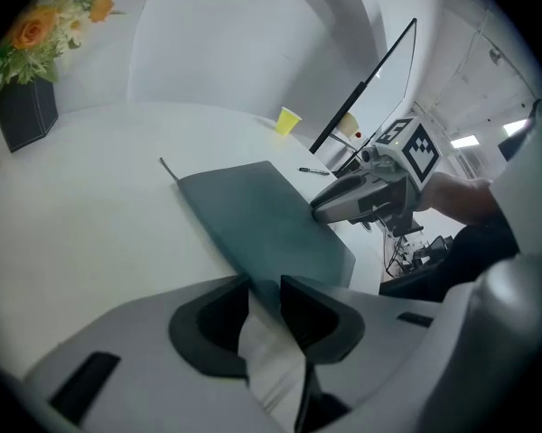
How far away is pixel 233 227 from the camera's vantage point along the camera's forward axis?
131 mm

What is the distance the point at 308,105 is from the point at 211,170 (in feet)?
3.264

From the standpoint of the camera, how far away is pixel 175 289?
8.5 centimetres

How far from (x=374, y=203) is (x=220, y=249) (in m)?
0.186

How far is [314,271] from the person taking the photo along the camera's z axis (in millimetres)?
143

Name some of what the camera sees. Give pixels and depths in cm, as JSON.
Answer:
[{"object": "notebook", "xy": [255, 213], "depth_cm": 14.6}]

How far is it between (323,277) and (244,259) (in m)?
0.092

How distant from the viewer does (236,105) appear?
0.513 metres

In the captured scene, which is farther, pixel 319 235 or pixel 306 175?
pixel 306 175

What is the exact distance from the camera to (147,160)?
0.126 meters

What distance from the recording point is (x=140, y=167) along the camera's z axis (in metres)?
0.116

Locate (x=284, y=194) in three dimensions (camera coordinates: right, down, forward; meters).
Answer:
(0.018, -0.030, 0.183)

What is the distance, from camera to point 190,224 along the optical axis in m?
0.119

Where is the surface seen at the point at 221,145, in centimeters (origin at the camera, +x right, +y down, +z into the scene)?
(-8.7, -12.7, 21.6)

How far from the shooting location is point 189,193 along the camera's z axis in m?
0.133

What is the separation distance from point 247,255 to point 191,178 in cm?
11.1

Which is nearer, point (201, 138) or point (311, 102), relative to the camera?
point (201, 138)

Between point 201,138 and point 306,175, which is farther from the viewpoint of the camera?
point 306,175
